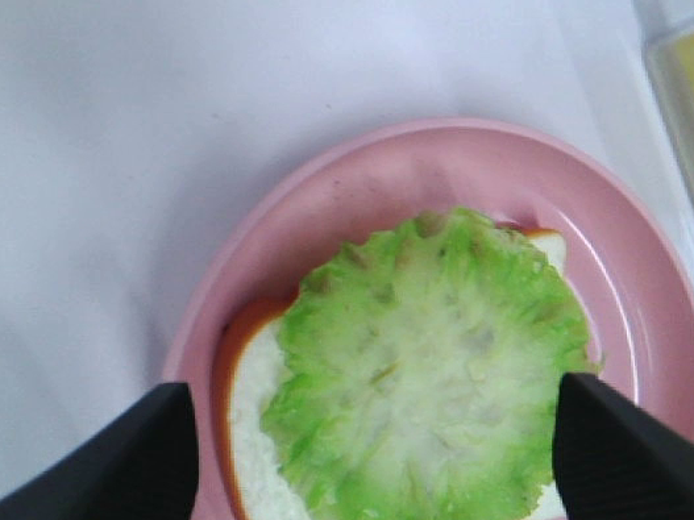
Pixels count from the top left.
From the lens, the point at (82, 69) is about 202 millimeters away.
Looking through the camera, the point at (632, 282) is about 255 millimeters away.
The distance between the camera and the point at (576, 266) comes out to 255 millimeters.
